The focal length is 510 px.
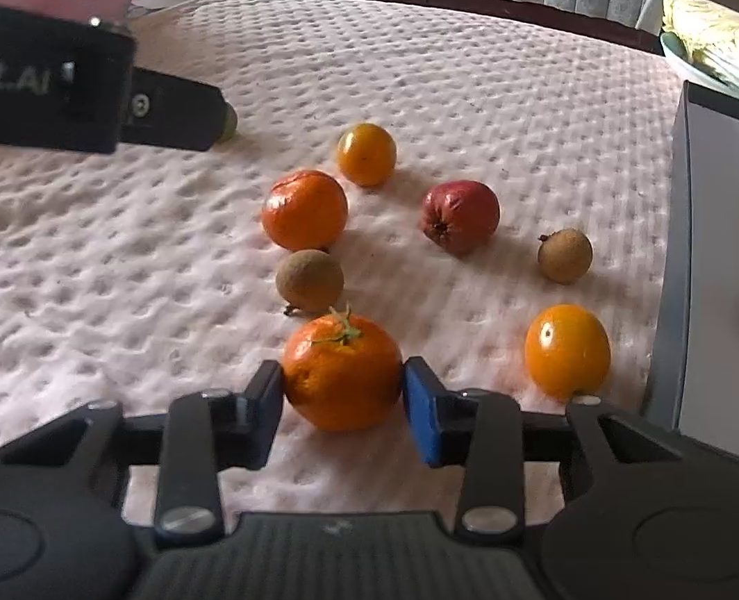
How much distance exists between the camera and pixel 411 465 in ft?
0.540

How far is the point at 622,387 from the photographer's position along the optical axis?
0.601 ft

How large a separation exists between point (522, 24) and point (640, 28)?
4.324 ft

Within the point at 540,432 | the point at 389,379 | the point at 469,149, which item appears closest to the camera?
the point at 540,432

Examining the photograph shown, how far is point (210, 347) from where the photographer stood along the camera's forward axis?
0.648ft

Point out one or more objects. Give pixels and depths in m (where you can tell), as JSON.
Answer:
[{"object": "stemmed orange mandarin", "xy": [341, 370], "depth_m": 0.137}, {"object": "small yellow-orange fruit", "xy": [365, 154], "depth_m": 0.257}, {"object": "brown longan", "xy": [309, 280], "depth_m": 0.201}, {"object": "grey box", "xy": [672, 263]}, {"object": "glossy orange fruit", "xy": [567, 350], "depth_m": 0.168}, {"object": "dark red fruit", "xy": [461, 216], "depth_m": 0.217}]

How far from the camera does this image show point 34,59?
57 mm

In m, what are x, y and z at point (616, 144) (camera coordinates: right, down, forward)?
(0.171, -0.102, 0.313)

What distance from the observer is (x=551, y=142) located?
1.016ft

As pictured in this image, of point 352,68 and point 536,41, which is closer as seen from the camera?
point 352,68

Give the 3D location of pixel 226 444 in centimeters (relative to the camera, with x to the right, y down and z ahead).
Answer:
(-2.8, 2.9, 9.7)

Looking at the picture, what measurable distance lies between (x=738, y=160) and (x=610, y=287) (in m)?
0.195

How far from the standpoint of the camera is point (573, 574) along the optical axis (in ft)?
0.159

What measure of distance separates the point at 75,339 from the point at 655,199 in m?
0.314

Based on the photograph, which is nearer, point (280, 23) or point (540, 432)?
point (540, 432)

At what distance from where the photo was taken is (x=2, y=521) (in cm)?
4.8

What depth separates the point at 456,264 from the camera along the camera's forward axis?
9.13 inches

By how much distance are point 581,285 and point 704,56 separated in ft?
1.223
